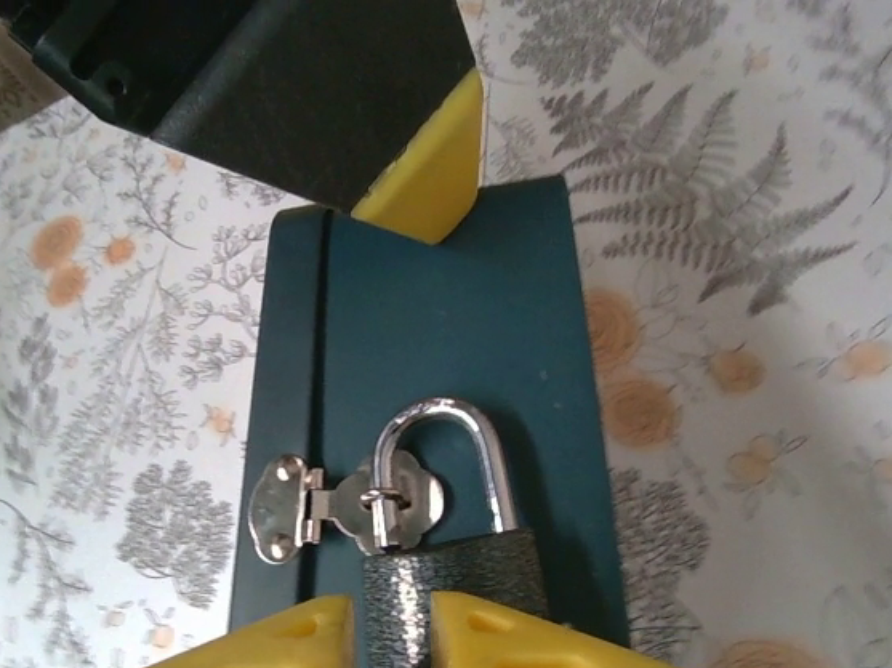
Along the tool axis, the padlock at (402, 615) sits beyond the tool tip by one centimetre.
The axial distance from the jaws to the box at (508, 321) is six centimetres.
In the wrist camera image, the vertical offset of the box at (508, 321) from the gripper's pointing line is three centimetres up.
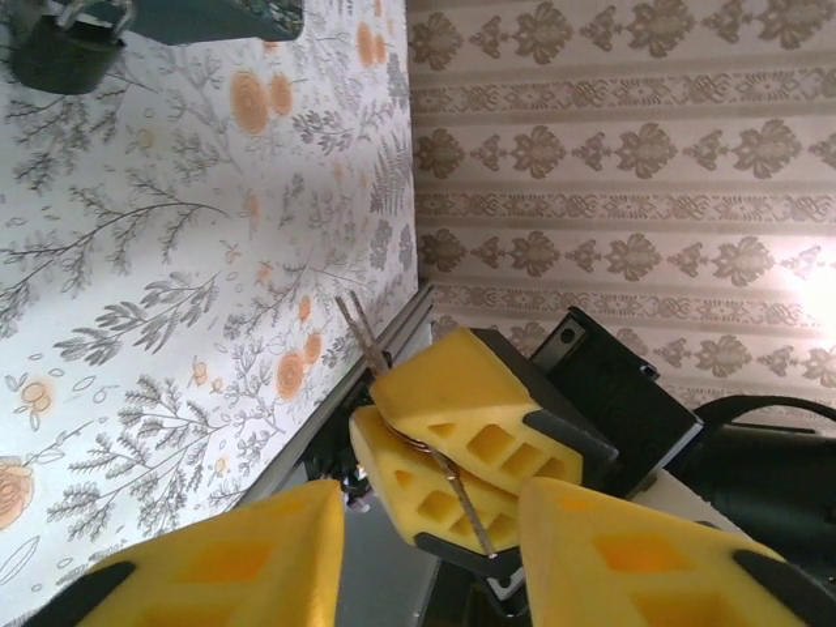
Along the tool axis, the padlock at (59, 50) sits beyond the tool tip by fourteen centimetres.
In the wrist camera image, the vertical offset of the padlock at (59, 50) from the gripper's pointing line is eight centimetres up.
